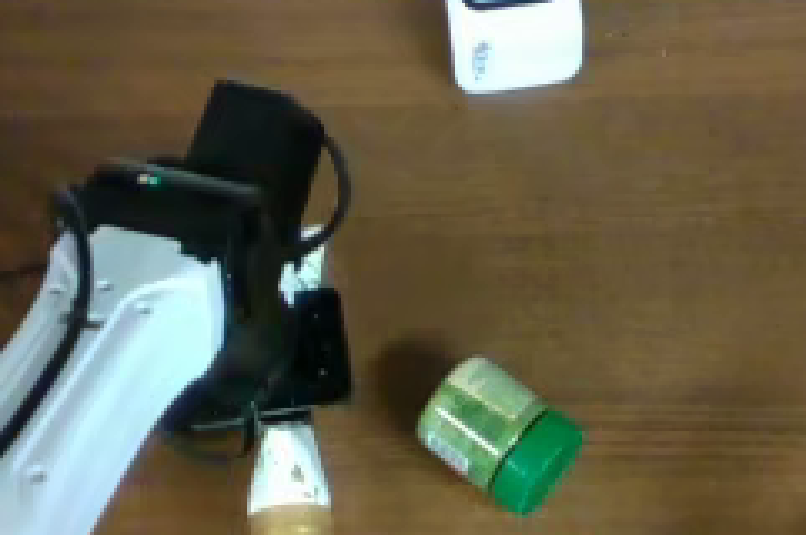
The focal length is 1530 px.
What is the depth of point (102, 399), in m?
0.53
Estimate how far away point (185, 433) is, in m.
0.79
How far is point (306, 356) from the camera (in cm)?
78.8
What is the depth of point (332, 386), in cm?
78.2
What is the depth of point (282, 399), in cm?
78.2
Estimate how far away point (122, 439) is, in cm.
55.1
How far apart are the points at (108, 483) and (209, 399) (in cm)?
23.7
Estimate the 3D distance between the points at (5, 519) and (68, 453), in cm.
3.8
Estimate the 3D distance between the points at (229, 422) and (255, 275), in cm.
17.2
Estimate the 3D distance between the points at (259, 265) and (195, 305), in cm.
5.2
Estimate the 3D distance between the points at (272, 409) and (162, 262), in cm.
20.7
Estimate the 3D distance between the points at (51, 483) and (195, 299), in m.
0.11
